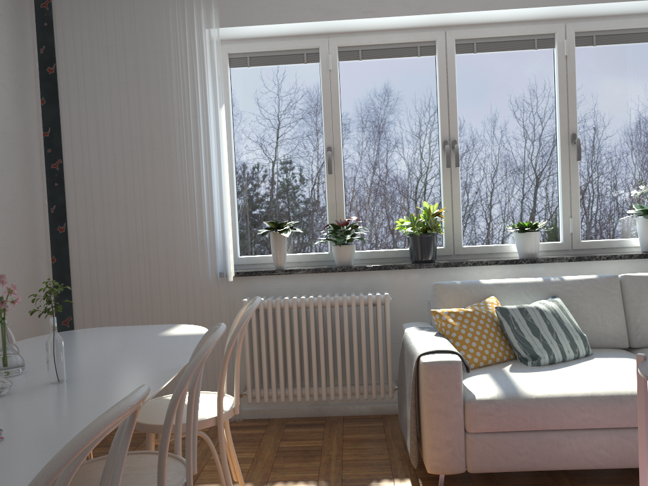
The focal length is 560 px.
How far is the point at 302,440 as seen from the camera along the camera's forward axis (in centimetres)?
313

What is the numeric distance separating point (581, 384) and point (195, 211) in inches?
91.4

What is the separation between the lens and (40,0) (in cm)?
353

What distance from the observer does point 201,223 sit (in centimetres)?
344

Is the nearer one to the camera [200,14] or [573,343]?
[573,343]

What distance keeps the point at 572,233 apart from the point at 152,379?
298 cm

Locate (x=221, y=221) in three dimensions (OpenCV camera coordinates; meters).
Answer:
(-0.63, -0.19, 3.45)

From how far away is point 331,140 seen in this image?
12.1 ft

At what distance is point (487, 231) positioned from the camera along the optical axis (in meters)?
3.70

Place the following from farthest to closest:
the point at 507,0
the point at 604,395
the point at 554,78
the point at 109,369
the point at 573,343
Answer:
1. the point at 554,78
2. the point at 507,0
3. the point at 573,343
4. the point at 604,395
5. the point at 109,369

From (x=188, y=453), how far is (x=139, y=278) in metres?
2.18

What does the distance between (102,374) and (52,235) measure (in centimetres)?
226

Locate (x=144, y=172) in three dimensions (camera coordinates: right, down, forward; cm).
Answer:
(-110, -49, 344)

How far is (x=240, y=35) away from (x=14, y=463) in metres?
3.15

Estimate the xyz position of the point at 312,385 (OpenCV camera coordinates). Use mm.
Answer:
(-70, 833, 3534)

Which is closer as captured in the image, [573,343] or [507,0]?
[573,343]

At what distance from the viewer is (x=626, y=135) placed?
3.64 metres

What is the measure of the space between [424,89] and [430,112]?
0.52ft

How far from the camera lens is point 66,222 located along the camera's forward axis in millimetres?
3559

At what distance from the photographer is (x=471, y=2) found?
339cm

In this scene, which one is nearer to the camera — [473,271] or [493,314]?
[493,314]

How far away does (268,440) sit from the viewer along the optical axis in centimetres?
317

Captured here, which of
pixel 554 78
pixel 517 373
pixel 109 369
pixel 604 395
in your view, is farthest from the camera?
pixel 554 78
